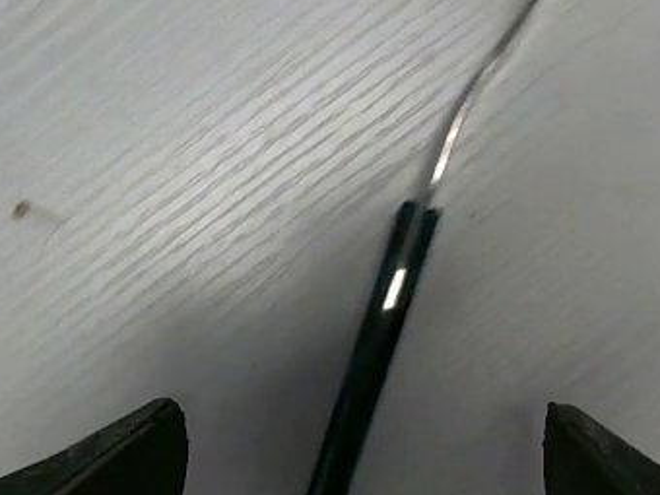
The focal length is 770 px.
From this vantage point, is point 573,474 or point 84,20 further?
point 84,20

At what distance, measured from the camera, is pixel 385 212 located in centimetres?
16.1

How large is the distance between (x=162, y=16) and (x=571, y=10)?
0.274 ft

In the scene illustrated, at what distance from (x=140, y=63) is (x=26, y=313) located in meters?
0.056

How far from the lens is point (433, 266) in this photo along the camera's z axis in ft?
0.530

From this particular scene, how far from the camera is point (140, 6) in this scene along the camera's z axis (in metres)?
0.161

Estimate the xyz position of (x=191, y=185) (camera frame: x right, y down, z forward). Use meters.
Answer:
(-0.028, -0.012, 0.161)

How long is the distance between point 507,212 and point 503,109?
0.84 inches

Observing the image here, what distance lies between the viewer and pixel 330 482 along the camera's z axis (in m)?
0.159

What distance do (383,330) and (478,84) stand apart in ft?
0.180

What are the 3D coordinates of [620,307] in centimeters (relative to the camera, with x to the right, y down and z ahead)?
(6.3, 1.3, 16.2)

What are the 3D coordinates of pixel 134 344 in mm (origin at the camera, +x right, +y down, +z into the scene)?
(-41, 21, 162)

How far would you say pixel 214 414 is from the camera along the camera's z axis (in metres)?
0.162

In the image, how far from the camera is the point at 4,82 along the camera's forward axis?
16.1 centimetres

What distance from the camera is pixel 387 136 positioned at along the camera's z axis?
161 millimetres

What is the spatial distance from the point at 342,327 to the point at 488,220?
0.038m

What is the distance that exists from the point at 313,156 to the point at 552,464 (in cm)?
7.8

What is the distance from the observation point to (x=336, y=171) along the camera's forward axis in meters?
0.161

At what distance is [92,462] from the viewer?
10.7cm

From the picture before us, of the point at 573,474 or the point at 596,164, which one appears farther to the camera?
the point at 596,164
